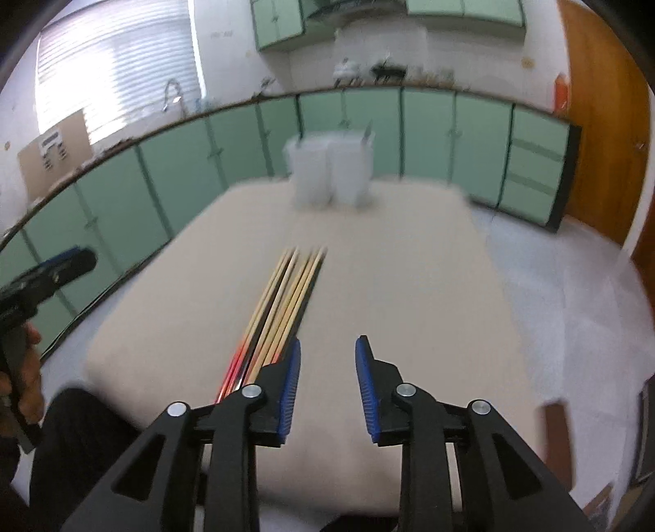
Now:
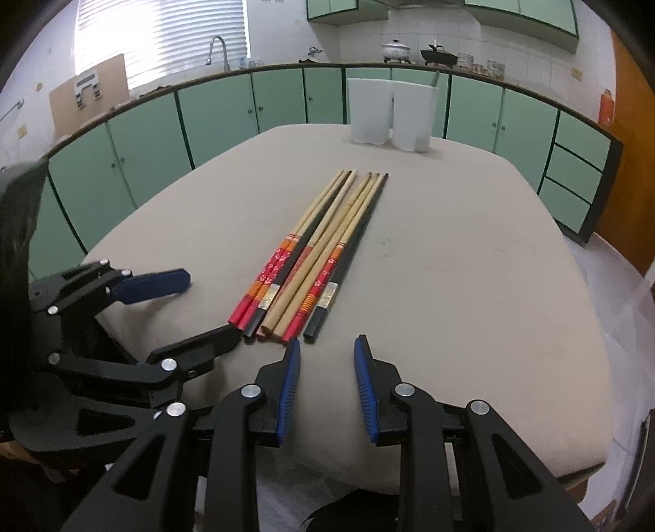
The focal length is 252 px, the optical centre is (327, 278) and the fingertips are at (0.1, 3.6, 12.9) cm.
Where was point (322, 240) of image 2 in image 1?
[270, 335]
